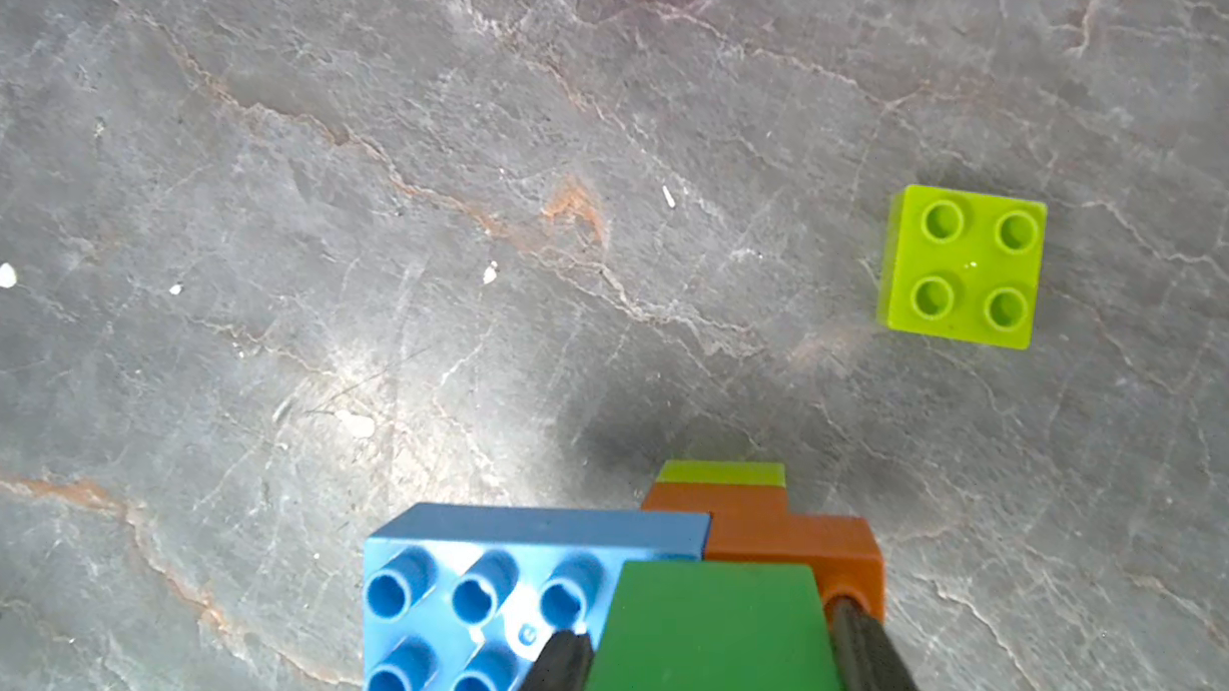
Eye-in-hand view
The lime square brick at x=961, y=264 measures 34 mm across.
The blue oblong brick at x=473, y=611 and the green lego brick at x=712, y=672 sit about 57 mm from each other.
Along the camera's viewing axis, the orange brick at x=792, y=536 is 128 mm out.
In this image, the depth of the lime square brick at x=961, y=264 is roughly 153 mm.
